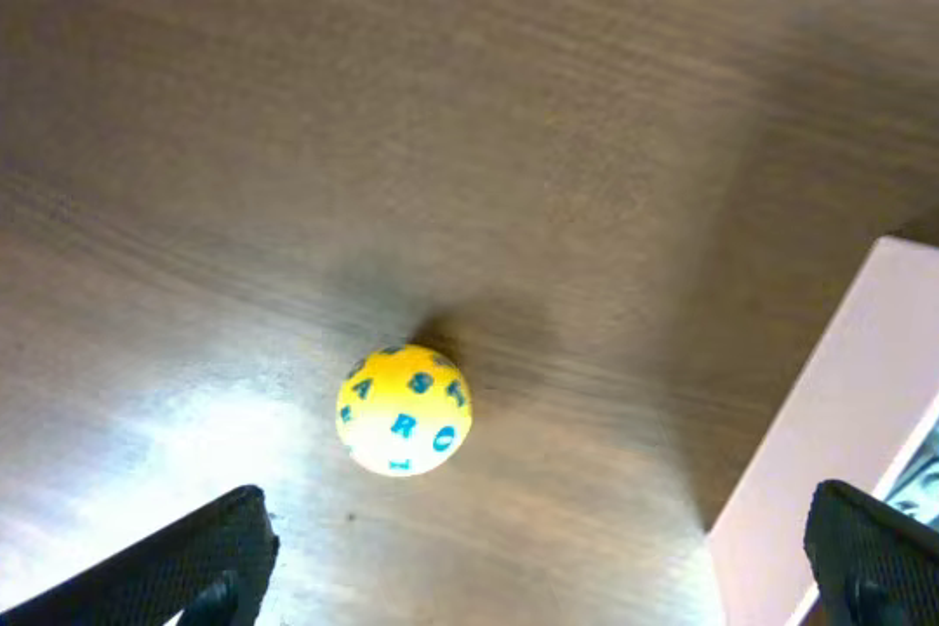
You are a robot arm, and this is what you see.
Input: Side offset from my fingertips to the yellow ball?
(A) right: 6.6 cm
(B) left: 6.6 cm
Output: (B) left: 6.6 cm
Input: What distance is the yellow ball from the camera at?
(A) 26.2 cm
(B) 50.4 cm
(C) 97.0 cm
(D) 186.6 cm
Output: (A) 26.2 cm
